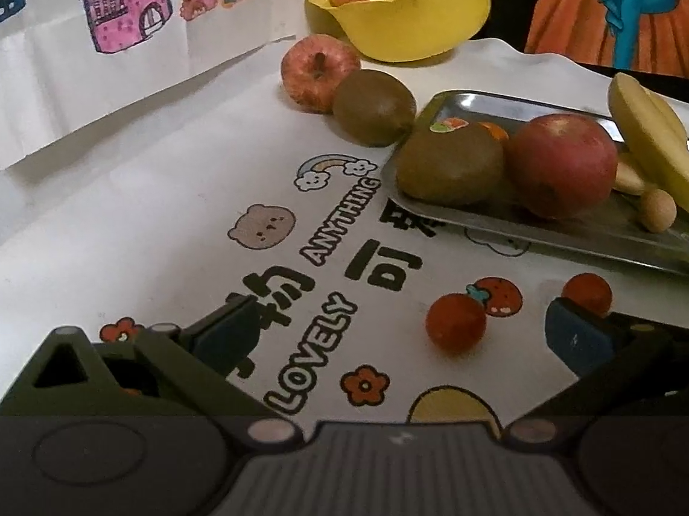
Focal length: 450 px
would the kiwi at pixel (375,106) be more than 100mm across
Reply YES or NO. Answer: NO
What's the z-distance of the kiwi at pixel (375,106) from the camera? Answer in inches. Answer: 11.8in
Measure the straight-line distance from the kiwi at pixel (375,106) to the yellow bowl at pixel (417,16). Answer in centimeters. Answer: 15.8cm
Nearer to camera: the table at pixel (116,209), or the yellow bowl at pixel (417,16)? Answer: the table
